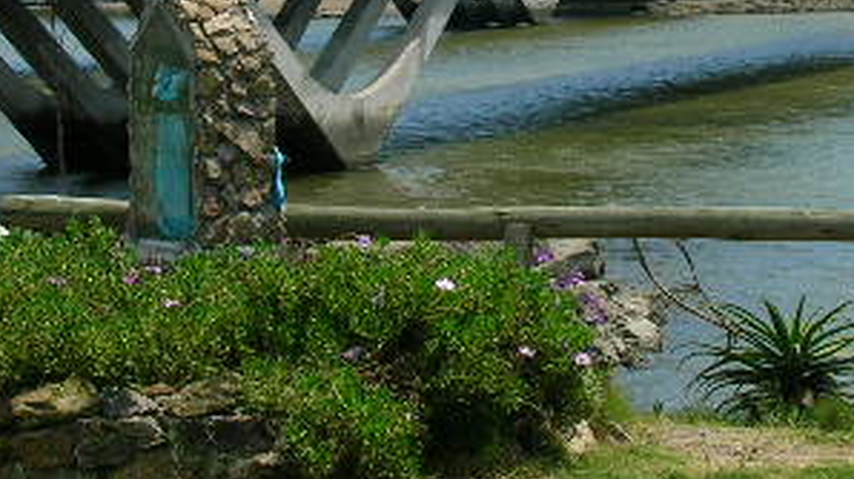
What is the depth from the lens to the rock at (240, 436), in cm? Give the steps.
Edges: (207, 434), (272, 435)
Actual size across the view ≈ 29.6 cm
Size in pixels = √((272 − 207)² + (435 − 434)²) = 65 px
Focal length ≈ 2120 px
Depth = focal length × actual size / size in pixels = 2120 × 29.6 / 65 = 965.4 cm
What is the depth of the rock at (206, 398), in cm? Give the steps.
Edges: (167, 403), (239, 394)
Actual size across the view ≈ 33.1 cm
Size in pixels = √((239 − 167)² + (403 − 394)²) = 73 px
Depth = focal length × actual size / size in pixels = 2120 × 33.1 / 73 = 961.3 cm
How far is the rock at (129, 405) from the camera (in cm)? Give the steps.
Edges: (100, 404), (157, 404)
Actual size across the view ≈ 26.0 cm
Size in pixels = 157 − 100 = 57 px
Depth = focal length × actual size / size in pixels = 2120 × 26.0 / 57 = 967.0 cm
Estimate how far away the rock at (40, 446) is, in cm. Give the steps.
Edges: (11, 451), (76, 445)
Actual size across the view ≈ 30.2 cm
Size in pixels = √((76 − 11)² + (451 − 445)²) = 65 px
Depth = focal length × actual size / size in pixels = 2120 × 30.2 / 65 = 985.0 cm
